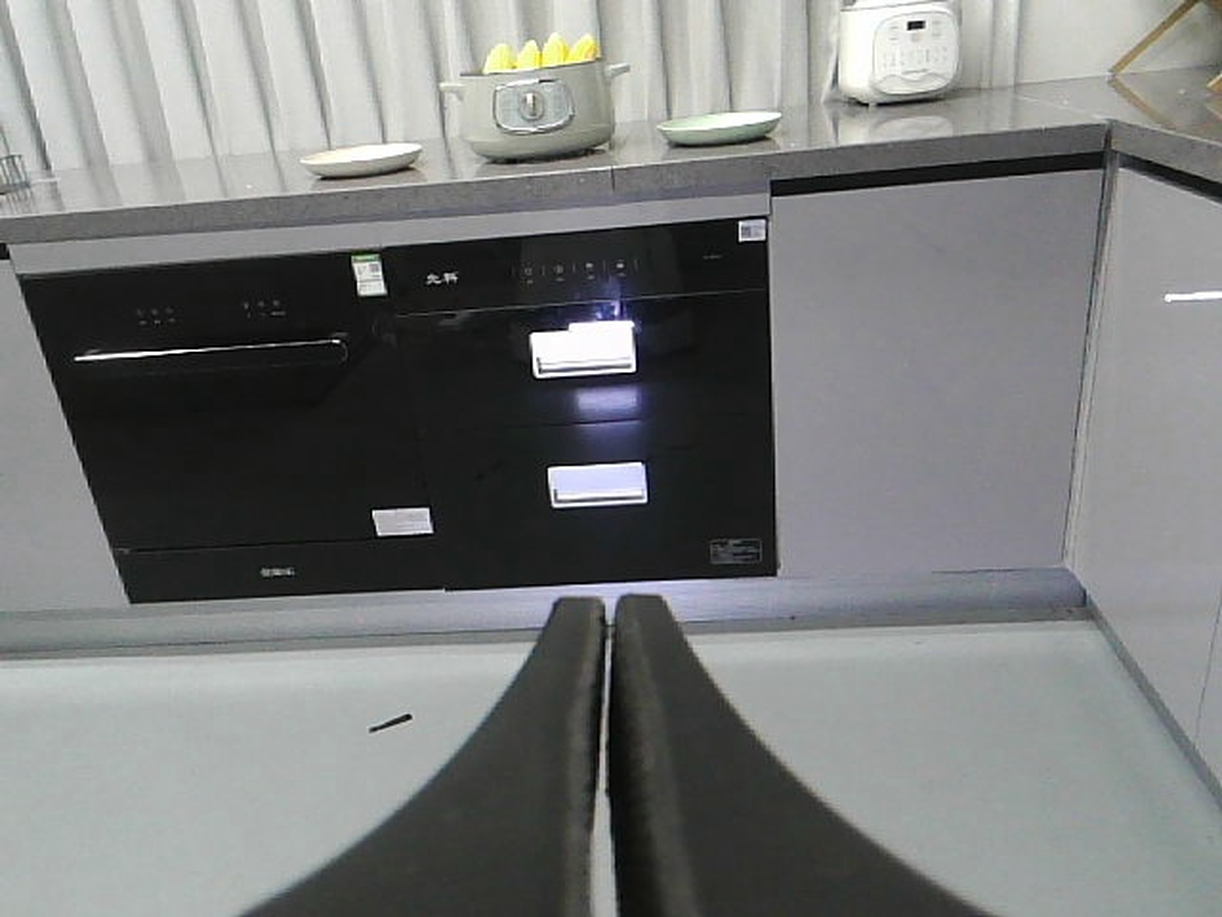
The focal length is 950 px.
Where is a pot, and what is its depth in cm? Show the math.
Pixel: (548, 109)
Opposite edges: (462, 120), (612, 104)
Span in pixels = √((612 − 462)² + (120 − 104)²) = 151 px
Actual span ≈ 23.5 cm
Depth = focal length × actual span ÷ span in pixels = 950 × 23.5 ÷ 151 = 147.8 cm
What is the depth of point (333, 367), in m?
1.51
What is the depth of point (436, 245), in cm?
142.3
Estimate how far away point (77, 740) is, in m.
1.56
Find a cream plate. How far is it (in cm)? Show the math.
Pixel: (375, 157)
Opposite edges: (306, 166), (418, 155)
Span in pixels = √((418 − 306)² + (166 − 155)²) = 113 px
Actual span ≈ 17.3 cm
Depth = focal length × actual span ÷ span in pixels = 950 × 17.3 ÷ 113 = 145.4 cm
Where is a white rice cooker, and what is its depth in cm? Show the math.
Pixel: (898, 46)
Opposite edges: (839, 51), (959, 51)
Span in pixels = 959 − 839 = 120 px
Actual span ≈ 21.0 cm
Depth = focal length × actual span ÷ span in pixels = 950 × 21.0 ÷ 120 = 166.2 cm
